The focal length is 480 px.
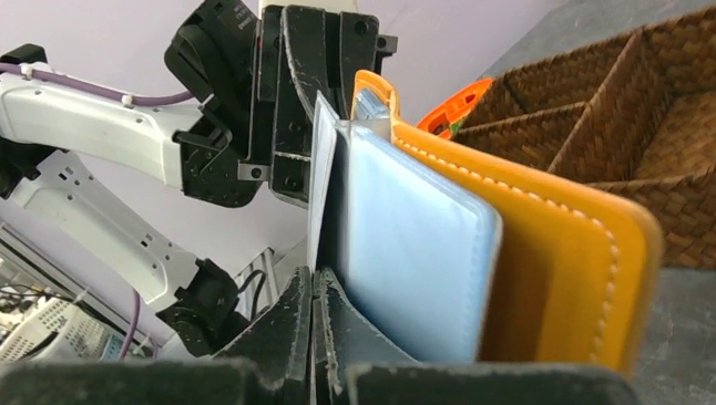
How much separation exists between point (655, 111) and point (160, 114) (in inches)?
16.57

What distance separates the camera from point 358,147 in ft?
0.379

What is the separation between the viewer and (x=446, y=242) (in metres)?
0.088

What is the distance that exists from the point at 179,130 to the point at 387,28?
545 mm

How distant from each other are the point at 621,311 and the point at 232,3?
310 millimetres

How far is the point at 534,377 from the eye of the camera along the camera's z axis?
0.034 meters

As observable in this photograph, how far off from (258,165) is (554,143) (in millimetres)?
292

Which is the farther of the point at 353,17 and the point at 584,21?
the point at 584,21

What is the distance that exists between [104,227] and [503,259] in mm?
484

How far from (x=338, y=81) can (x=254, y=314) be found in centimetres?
53.1

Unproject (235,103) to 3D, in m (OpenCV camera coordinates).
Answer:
(-0.087, -0.070, 0.336)

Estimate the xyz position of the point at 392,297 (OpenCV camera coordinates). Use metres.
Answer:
(0.007, 0.021, 0.104)

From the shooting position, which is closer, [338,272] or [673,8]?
[338,272]

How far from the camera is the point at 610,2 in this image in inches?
26.97

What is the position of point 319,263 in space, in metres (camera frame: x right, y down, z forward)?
(-0.012, 0.018, 0.142)

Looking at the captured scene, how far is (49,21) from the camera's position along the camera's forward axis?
69.1 centimetres

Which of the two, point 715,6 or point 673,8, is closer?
point 715,6

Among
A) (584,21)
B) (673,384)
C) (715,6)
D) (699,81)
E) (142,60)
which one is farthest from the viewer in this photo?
(142,60)

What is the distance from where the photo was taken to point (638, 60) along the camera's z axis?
0.426m

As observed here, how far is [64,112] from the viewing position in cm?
38.5

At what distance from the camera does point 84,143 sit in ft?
1.308

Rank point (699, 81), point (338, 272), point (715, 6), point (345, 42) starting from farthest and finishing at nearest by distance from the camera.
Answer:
point (699, 81) → point (715, 6) → point (345, 42) → point (338, 272)

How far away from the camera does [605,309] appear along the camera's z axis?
0.074 meters
